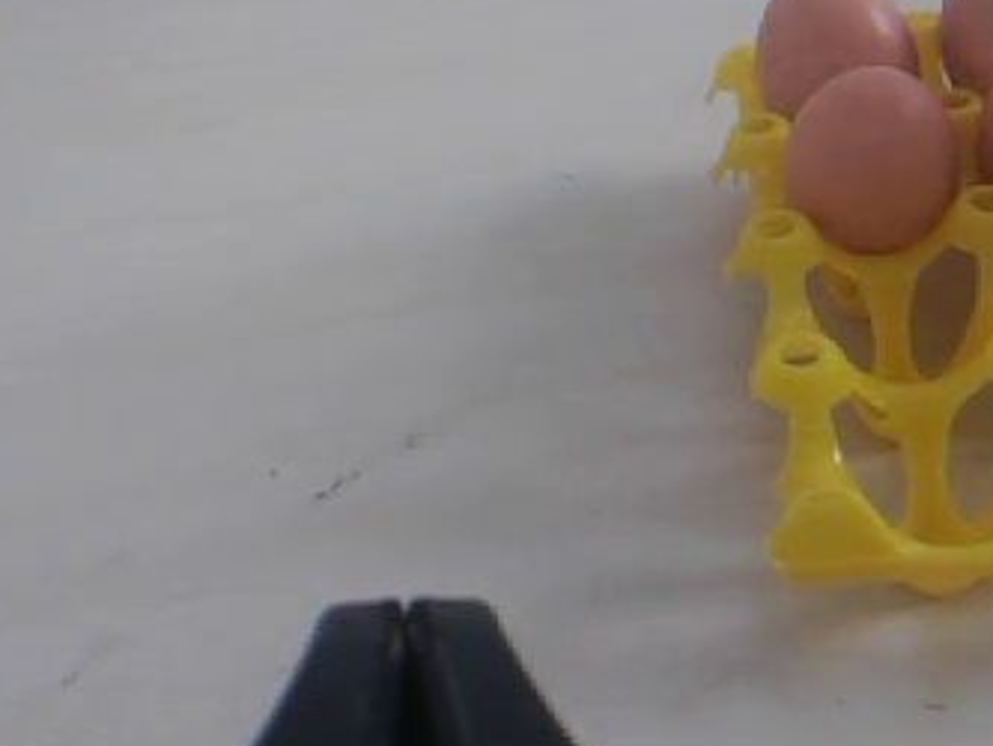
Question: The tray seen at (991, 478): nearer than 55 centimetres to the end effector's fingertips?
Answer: Yes

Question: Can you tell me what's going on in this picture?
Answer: A yellow plastic tray holding a few brown eggs sits at the right of a pale surface, with the dark tips of a gripper at the bottom.

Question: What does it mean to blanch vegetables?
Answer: Briefly boiling them, then cooling in ice water

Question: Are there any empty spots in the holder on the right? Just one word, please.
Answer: Yes

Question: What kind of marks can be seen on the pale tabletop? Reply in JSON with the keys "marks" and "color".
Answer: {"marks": "small specks and scuffs", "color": "dark"}

